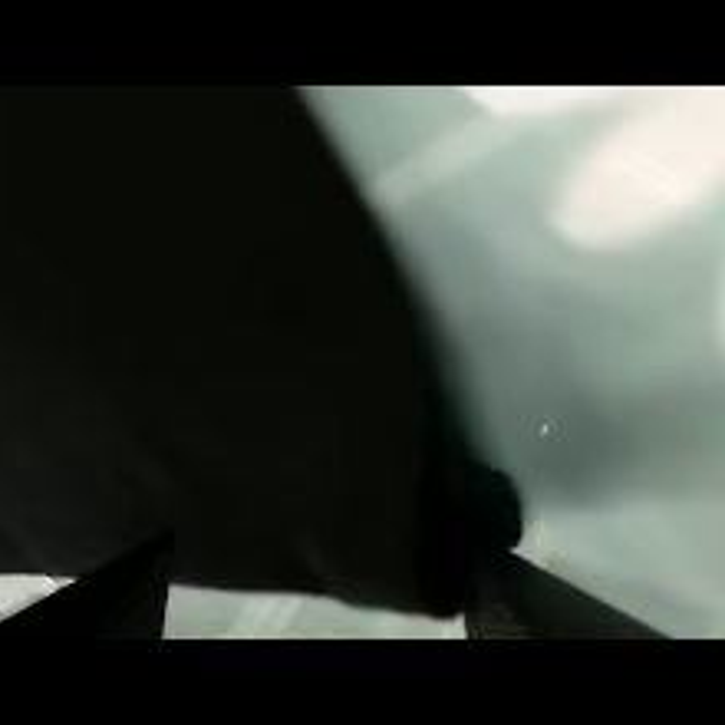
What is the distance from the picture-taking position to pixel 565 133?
119 millimetres

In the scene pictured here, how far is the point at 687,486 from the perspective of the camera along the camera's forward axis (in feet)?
0.50

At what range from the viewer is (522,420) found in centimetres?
15.7

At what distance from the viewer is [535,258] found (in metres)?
0.14

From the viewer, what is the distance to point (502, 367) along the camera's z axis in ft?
0.50

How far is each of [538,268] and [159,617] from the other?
4.59 inches

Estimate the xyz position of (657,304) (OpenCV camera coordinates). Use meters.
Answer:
(0.049, -0.009, 0.131)

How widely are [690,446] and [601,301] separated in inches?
1.39

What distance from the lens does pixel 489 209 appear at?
0.13 m

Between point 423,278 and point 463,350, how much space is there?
0.02 m

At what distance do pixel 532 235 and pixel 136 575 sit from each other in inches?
4.14

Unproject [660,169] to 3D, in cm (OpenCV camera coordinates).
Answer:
(4.4, -2.8, 11.7)

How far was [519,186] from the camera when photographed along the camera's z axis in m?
0.13

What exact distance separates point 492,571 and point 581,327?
0.06 meters

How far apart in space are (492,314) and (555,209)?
25 mm

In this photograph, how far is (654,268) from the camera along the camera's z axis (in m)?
0.13

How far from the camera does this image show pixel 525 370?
0.15 m

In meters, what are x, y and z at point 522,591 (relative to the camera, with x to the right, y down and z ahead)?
(0.033, 0.047, 0.155)
